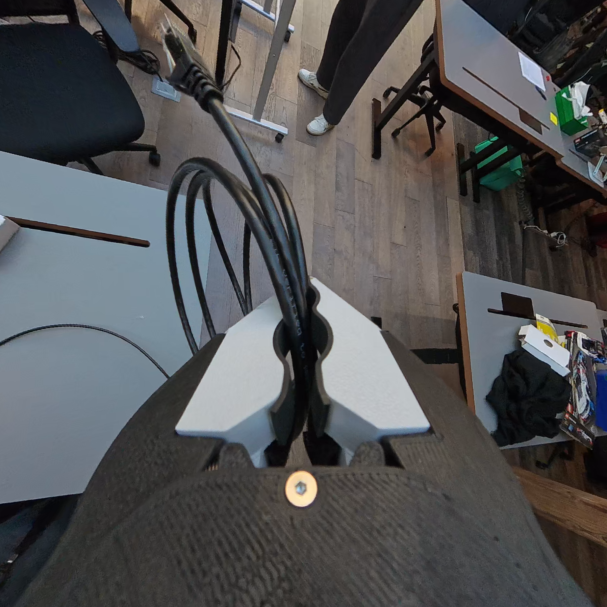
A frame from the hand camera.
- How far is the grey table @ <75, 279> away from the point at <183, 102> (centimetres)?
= 152
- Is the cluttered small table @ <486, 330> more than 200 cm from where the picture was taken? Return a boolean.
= false
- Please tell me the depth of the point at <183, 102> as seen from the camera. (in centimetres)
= 162
